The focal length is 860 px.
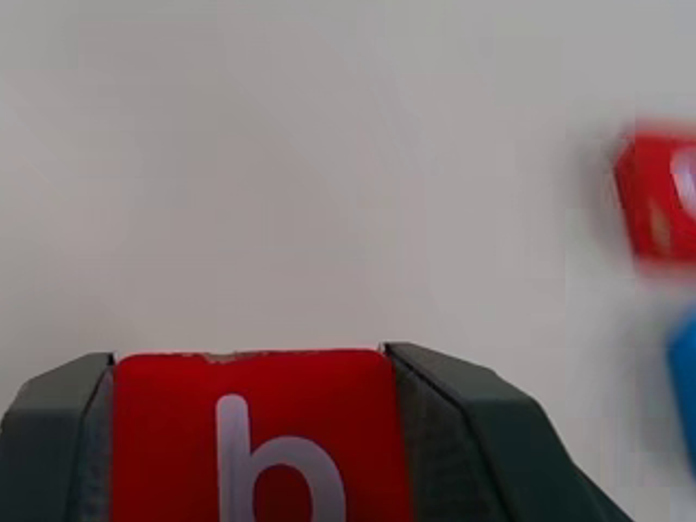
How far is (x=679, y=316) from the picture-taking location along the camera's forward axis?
0.17m

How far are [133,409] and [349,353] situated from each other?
0.087 ft

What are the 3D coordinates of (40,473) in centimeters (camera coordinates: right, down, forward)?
(-2.5, 1.7, 6.7)

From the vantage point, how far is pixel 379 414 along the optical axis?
0.10 metres

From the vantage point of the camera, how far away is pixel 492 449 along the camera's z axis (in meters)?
0.07

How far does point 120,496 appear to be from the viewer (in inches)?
3.52

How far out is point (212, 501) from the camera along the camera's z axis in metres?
0.09

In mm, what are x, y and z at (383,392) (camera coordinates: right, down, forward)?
(4, 15, 100)

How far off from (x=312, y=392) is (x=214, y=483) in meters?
0.02

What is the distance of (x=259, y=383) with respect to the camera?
3.90 inches

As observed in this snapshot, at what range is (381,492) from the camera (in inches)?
3.69

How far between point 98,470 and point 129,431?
11 millimetres

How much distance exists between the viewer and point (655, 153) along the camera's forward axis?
0.19 m

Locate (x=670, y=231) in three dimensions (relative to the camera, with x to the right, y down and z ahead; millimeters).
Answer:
(63, -5, 182)

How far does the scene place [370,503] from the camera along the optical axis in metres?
0.09

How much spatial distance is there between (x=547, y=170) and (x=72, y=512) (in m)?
0.15
